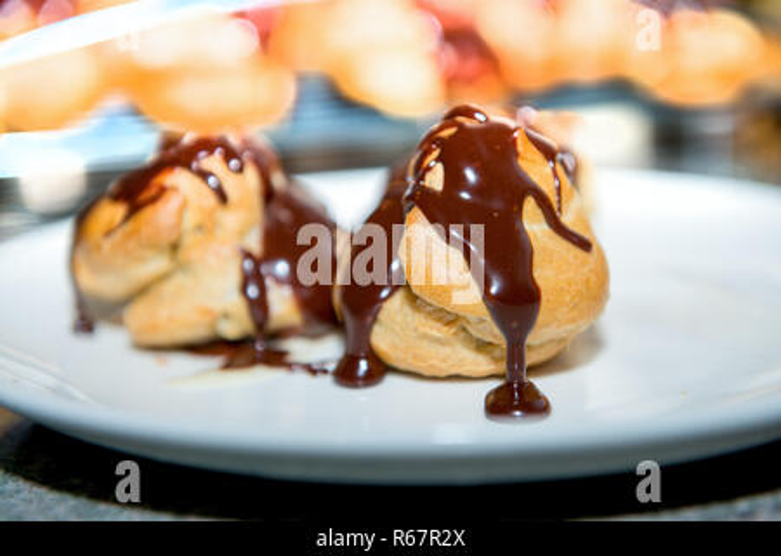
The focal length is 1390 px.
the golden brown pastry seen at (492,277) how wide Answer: 53mm.
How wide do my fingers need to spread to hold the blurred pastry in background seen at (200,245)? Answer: 59mm.
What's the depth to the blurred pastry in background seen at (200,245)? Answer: 311mm.
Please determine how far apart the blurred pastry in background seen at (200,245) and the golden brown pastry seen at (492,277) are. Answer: 74mm.
